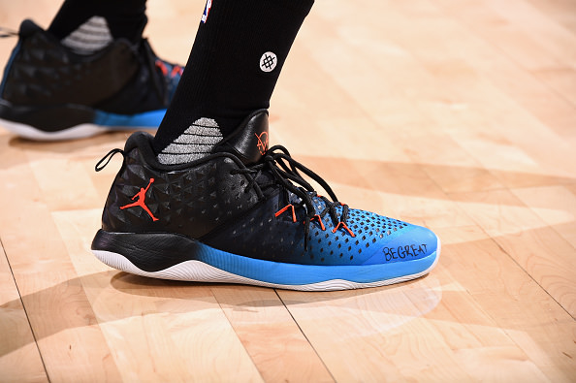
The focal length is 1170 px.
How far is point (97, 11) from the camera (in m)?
1.306
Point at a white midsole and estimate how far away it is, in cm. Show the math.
Pixel: (229, 277)
Edges: (92, 251), (424, 274)
Span in pixels = sqrt((424 - 92)^2 + (274 - 251)^2) = 333 px
Actual span ≈ 30.3 cm
Depth = focal length * actual span / span in pixels = 1170 * 30.3 / 333 = 106.5 cm
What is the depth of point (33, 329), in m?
1.006
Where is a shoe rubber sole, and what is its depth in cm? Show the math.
Pixel: (240, 268)
Edges: (92, 250), (432, 268)
Span in pixels = sqrt((432 - 92)^2 + (268 - 250)^2) = 340 px
Actual span ≈ 31.0 cm
Depth = focal length * actual span / span in pixels = 1170 * 31.0 / 340 = 106.7 cm
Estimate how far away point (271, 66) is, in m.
1.030
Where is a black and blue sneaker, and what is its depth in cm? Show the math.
Pixel: (249, 220)
Edges: (110, 197), (438, 252)
Span in pixels = sqrt((438 - 110)^2 + (252 - 197)^2) = 333 px
Actual span ≈ 30.2 cm
Depth = focal length * actual span / span in pixels = 1170 * 30.2 / 333 = 106.1 cm
